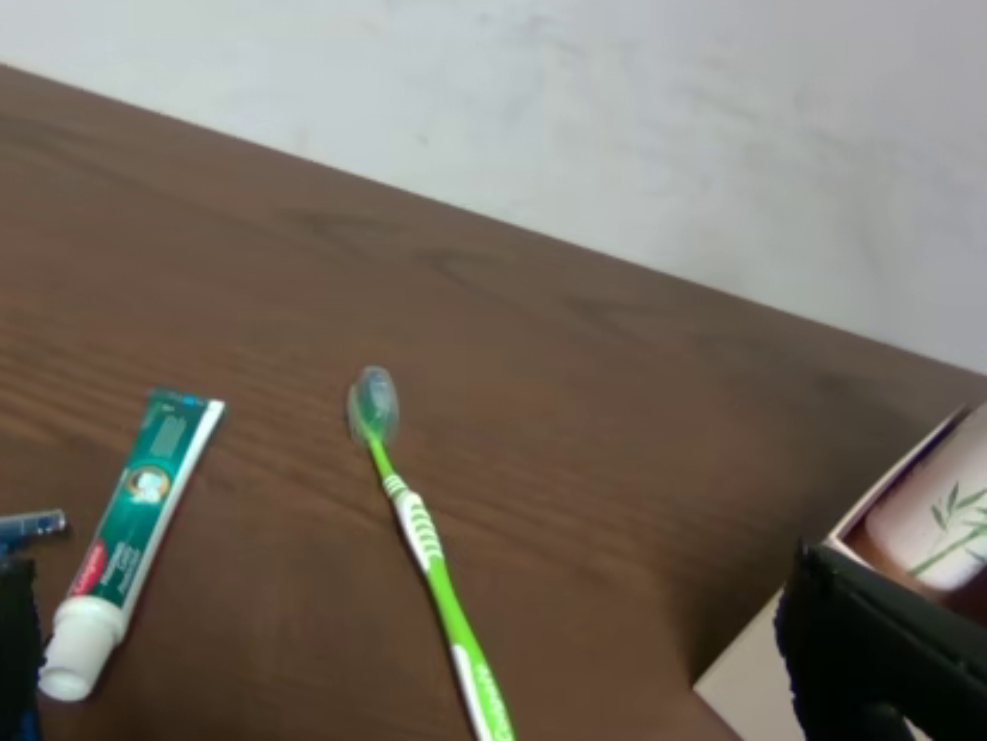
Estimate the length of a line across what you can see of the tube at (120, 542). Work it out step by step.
True span ≈ 2.0 cm
Opposite edges: (96, 532), (151, 556)
Apparent span = √((151 − 96)² + (556 − 532)²) = 60 px
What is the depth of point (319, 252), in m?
0.499
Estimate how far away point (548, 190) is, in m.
0.615
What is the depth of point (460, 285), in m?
0.519
